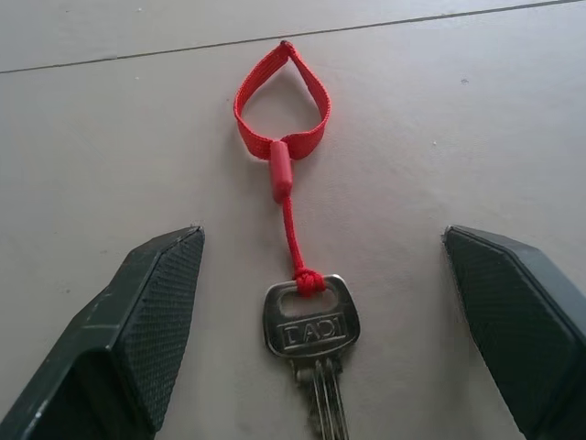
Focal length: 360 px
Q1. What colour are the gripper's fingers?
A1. Black or dark grey

Q2. Report the point-to-point distance between pixel (514,203) and the red woven-strap keychain at pixel (283,118). Use a full sentence.
A2. The 3D distance between pixel (514,203) and the red woven-strap keychain at pixel (283,118) comes to 8.0 centimetres.

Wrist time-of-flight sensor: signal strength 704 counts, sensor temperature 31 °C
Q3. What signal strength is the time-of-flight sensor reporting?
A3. The time-of-flight sensor reports a signal strength of 704 counts.

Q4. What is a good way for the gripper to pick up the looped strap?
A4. Pinch it between both fingers, then lift slowly

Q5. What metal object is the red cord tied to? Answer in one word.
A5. Key

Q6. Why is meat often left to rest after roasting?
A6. Resting lets the juices settle so that less runs out when the meat is cut.

